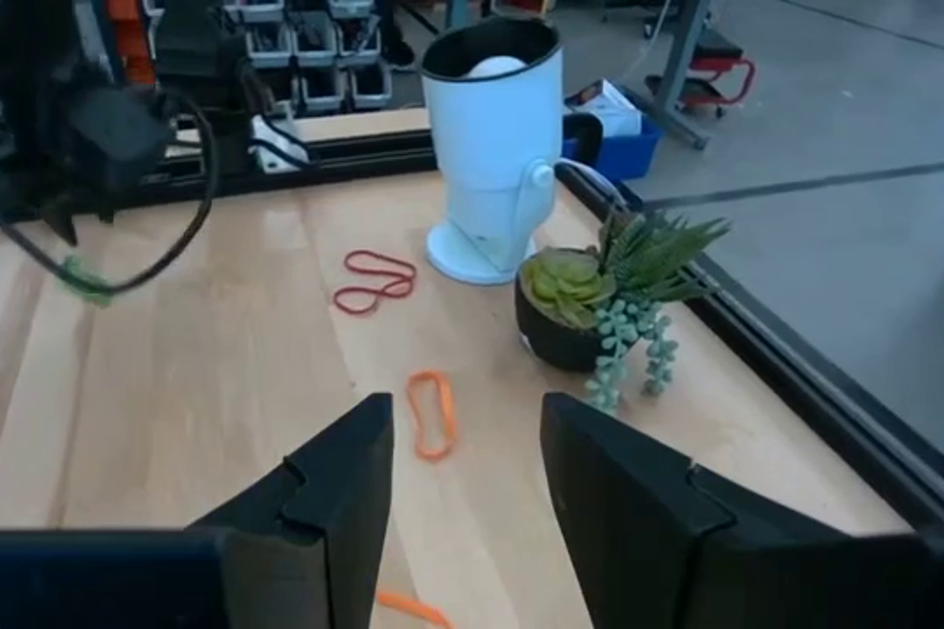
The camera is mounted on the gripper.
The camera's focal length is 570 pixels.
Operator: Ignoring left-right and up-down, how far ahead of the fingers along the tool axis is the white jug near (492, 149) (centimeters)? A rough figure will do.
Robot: about 34 cm
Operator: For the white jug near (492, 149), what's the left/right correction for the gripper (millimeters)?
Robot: right 50 mm
